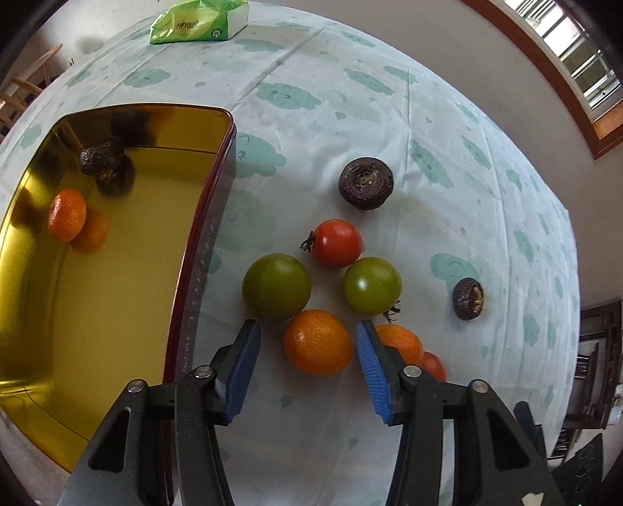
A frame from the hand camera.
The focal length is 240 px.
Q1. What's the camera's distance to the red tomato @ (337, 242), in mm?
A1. about 139 mm

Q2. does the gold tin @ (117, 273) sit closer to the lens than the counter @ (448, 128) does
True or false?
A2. true

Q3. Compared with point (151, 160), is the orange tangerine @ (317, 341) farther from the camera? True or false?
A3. false

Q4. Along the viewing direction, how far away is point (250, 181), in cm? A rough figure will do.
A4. about 16 cm

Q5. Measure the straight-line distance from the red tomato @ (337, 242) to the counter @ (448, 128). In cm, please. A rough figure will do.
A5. about 28 cm

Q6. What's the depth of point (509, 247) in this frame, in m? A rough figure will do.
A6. about 0.23 m

